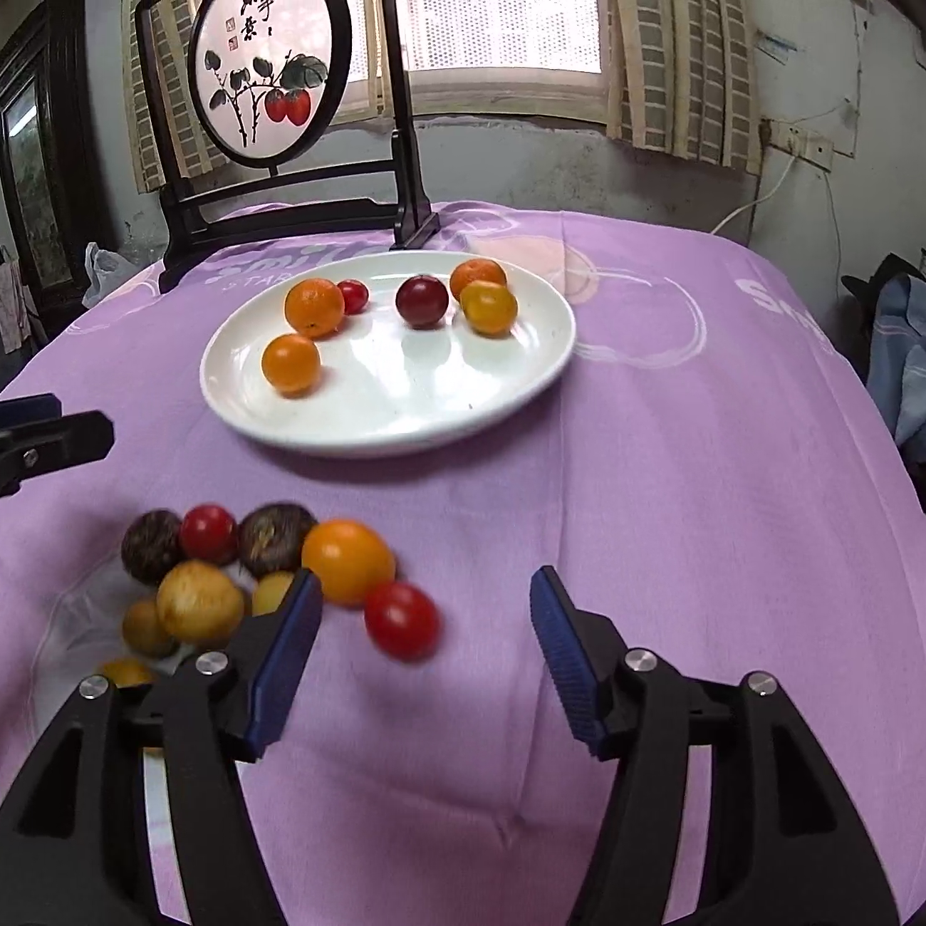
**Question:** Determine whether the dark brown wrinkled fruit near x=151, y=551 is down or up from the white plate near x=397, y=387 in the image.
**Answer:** down

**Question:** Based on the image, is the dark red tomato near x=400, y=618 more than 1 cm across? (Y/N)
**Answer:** Y

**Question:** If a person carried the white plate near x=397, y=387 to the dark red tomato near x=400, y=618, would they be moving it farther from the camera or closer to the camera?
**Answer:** closer

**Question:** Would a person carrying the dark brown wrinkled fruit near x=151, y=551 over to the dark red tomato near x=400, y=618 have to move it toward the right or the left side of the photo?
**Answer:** right

